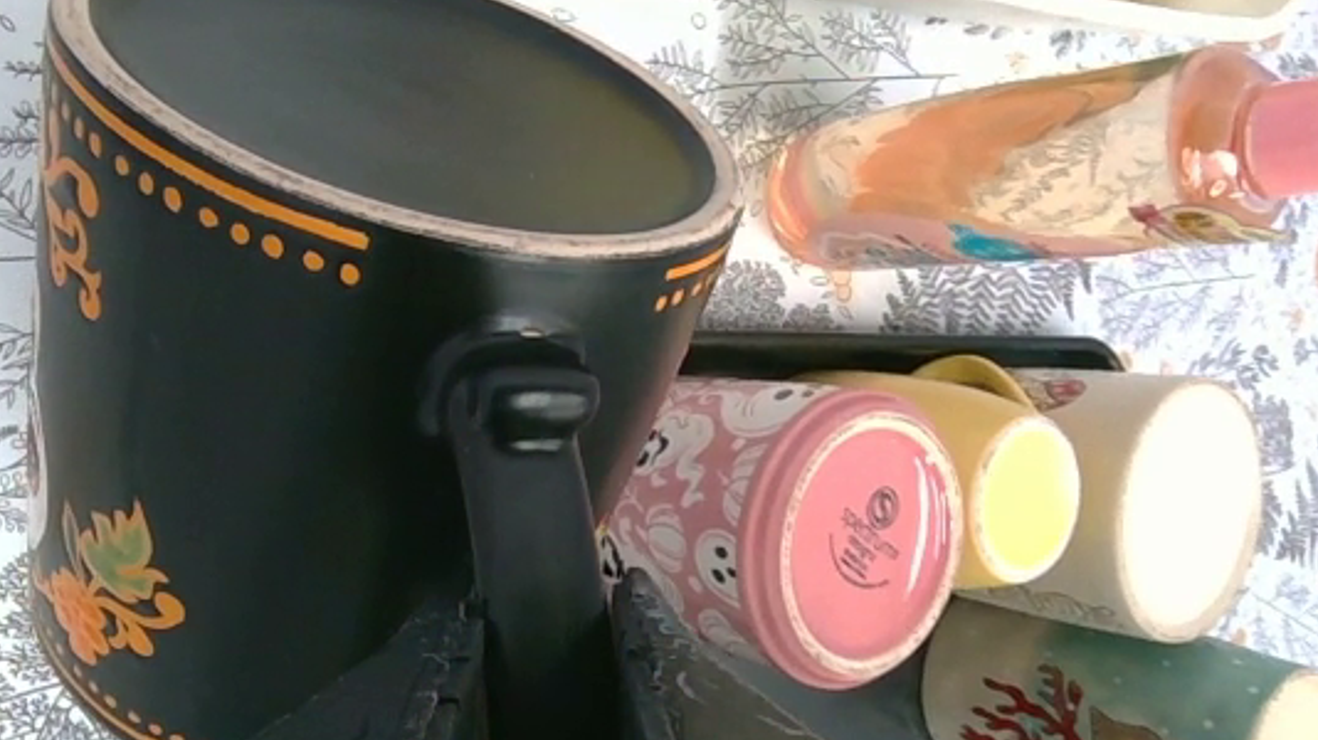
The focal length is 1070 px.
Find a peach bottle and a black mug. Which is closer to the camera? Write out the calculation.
Peach bottle: at (1146, 154), depth ≈ 28.6 cm
Black mug: at (410, 146), depth ≈ 14.3 cm
Compare the depths: 14.3 < 28.6
Closer: black mug
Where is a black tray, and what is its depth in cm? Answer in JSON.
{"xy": [731, 351], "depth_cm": 39.1}
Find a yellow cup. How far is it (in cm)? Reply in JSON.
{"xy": [1008, 447], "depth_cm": 34.5}
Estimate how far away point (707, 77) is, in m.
0.40
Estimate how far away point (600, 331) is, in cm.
13.2
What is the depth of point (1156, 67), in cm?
29.1
